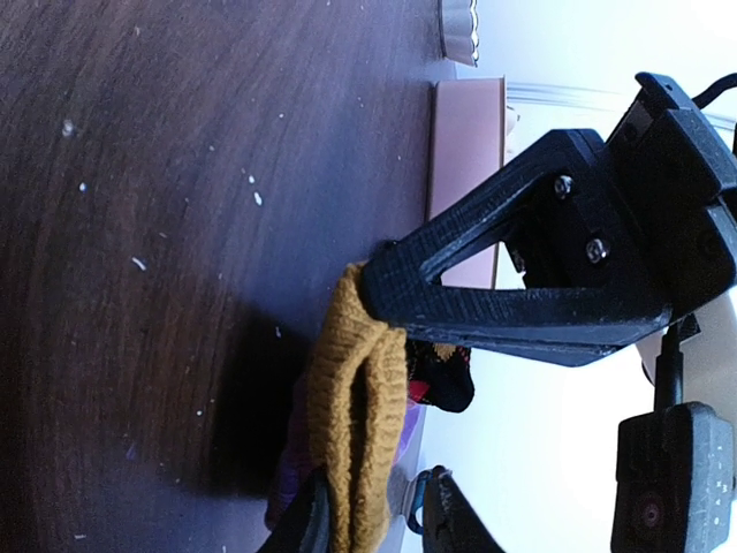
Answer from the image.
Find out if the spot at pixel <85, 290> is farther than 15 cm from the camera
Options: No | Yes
No
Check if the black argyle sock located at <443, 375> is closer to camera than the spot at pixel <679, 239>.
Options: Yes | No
No
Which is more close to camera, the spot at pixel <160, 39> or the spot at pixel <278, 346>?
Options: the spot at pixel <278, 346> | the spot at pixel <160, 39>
the spot at pixel <160, 39>
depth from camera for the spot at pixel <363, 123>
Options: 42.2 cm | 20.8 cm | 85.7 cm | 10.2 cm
20.8 cm
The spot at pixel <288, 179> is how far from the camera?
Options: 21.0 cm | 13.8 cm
13.8 cm
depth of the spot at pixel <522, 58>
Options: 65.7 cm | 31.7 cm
65.7 cm
